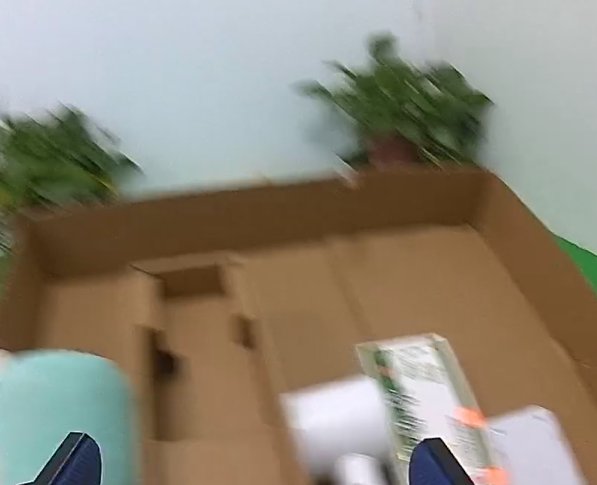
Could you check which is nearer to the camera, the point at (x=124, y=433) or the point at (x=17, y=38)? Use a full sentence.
Between the point at (x=124, y=433) and the point at (x=17, y=38), the one closer to the camera is the point at (x=124, y=433).
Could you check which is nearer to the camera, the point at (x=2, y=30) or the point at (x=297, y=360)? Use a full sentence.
Between the point at (x=2, y=30) and the point at (x=297, y=360), the one closer to the camera is the point at (x=297, y=360).
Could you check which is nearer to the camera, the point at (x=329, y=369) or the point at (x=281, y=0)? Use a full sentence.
Between the point at (x=329, y=369) and the point at (x=281, y=0), the one closer to the camera is the point at (x=329, y=369).
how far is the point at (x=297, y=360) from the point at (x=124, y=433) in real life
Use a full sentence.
In the real scene, the point at (x=124, y=433) and the point at (x=297, y=360) are separated by 135mm, point to point.
